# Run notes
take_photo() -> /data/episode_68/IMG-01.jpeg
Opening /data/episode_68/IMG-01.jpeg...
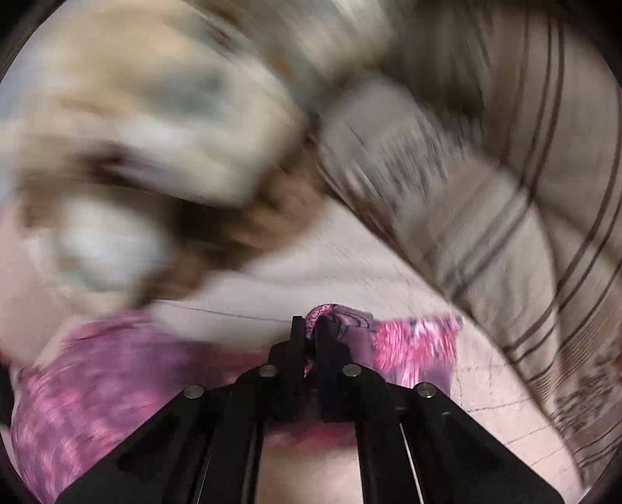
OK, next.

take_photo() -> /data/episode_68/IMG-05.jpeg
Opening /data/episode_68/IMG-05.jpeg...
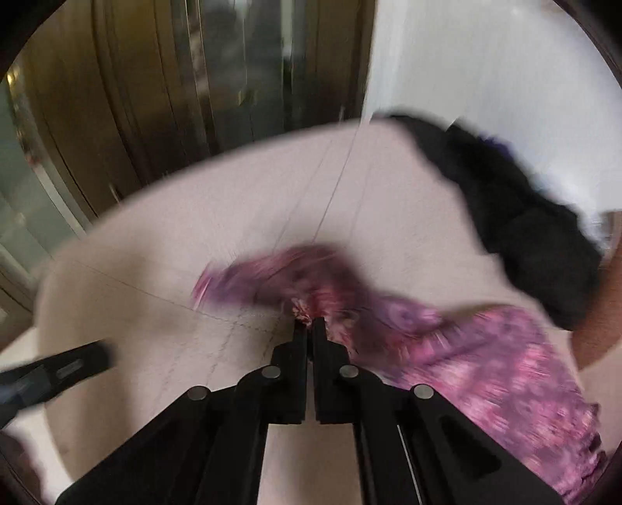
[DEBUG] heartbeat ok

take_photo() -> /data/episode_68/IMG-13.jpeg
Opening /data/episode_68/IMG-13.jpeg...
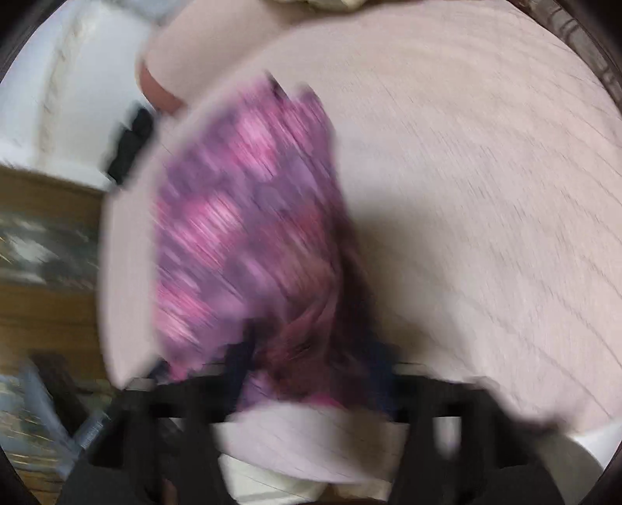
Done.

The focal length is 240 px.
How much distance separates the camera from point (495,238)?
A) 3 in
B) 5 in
B)
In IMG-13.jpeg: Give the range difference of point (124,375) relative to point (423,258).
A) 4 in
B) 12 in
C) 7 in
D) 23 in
B)
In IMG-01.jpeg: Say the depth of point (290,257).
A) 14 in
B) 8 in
B)
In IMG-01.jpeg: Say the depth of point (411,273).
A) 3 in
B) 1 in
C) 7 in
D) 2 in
C)
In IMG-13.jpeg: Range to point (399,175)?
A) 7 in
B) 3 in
A)
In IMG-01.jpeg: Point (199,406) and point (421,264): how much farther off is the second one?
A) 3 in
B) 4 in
B)
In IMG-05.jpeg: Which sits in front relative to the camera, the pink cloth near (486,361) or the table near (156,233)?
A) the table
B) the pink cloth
B)
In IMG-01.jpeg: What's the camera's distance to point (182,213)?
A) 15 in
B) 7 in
B)
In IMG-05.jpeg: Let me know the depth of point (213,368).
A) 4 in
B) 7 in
B)
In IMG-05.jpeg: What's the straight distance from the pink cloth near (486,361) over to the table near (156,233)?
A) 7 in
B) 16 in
B)
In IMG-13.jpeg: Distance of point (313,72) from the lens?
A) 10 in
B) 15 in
A)
